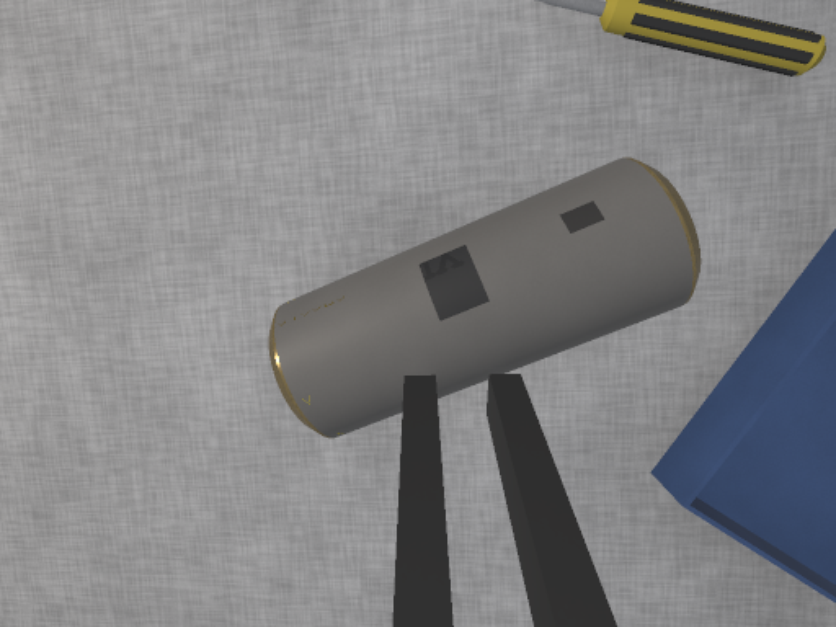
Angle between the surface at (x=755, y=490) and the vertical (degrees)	90
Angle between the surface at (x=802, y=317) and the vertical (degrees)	0
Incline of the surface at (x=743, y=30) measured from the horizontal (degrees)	7
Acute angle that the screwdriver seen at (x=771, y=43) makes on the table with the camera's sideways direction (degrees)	15
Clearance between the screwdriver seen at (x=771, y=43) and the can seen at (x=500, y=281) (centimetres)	5.1
